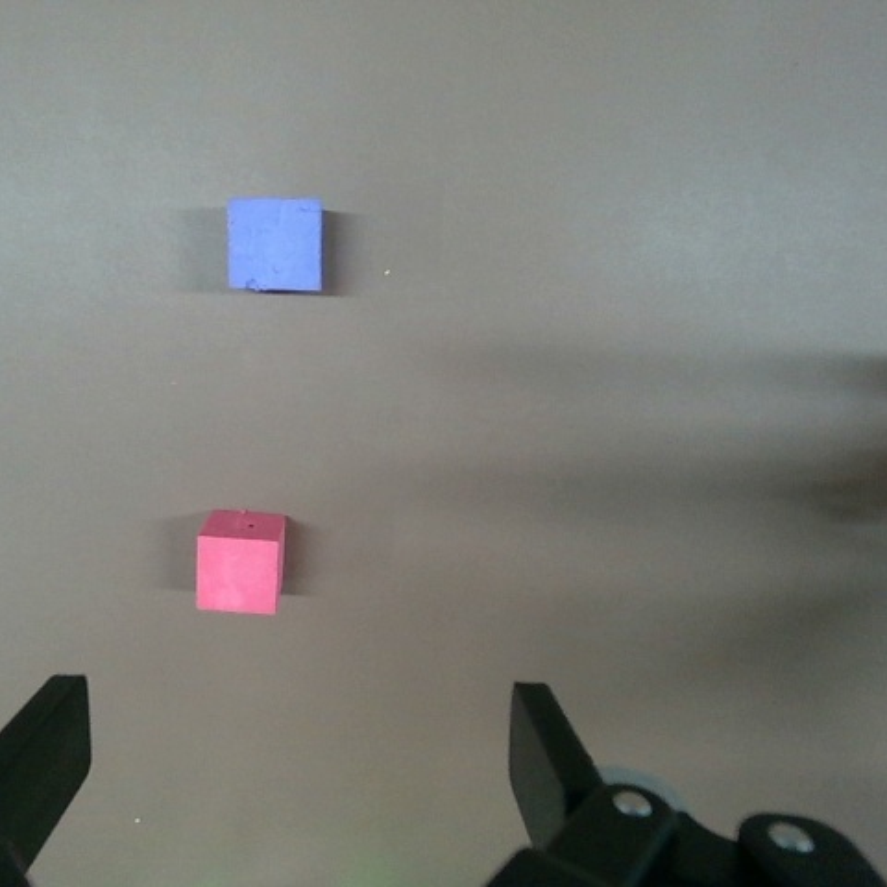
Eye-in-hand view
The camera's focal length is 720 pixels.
**Question:** Which way should I slide the crop box to centre the purple cube at x=276, y=243, right or left?
**Answer:** Left.

**Question:** If the wrist turned the camera away from the pinkish-red cube at x=241, y=566, would it be turning left or right?
**Answer:** Right.

